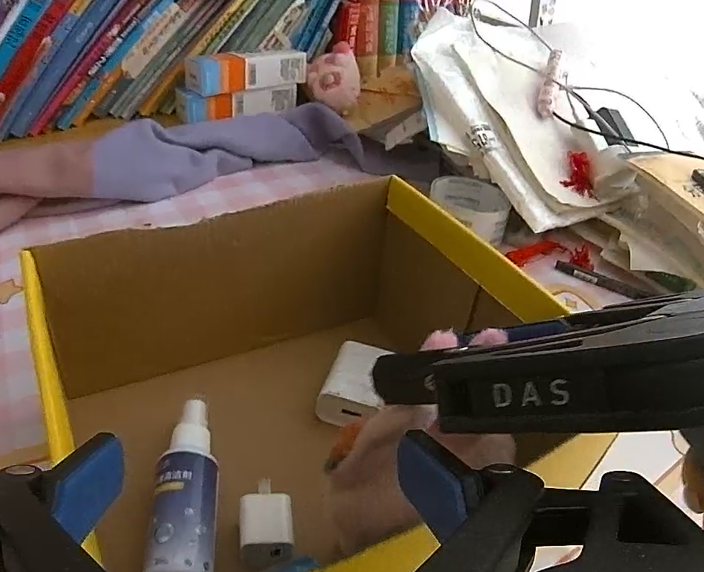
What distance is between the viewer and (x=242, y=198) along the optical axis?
56.7cm

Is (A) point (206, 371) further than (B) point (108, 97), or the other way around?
(B) point (108, 97)

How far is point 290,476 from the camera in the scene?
0.300 metres

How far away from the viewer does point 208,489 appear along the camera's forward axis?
0.833ft

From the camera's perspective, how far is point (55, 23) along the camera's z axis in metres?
0.523

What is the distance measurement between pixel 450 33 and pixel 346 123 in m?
0.169

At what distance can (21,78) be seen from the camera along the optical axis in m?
0.533

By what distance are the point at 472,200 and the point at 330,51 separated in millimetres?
335

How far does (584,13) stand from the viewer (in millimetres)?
1180

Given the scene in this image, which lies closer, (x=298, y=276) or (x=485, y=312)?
(x=485, y=312)

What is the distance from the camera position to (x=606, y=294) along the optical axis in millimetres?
499

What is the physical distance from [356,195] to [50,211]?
340 mm

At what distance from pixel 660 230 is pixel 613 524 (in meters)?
0.522

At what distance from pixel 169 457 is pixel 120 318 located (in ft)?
0.301

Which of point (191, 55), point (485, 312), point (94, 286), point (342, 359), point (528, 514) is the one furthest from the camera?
point (191, 55)

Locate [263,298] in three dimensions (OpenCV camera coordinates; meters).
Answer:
(-0.057, 0.008, 0.356)

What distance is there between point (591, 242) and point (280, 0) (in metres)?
0.476

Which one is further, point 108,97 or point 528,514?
point 108,97

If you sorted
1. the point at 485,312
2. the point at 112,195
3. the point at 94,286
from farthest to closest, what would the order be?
the point at 112,195
the point at 485,312
the point at 94,286

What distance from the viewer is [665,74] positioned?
1364mm

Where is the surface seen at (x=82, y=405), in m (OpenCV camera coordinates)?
(-0.169, 0.076, 0.315)

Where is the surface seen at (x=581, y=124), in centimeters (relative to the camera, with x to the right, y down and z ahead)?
(27.0, -18.5, 58.6)

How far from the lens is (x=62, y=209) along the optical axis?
0.503 metres
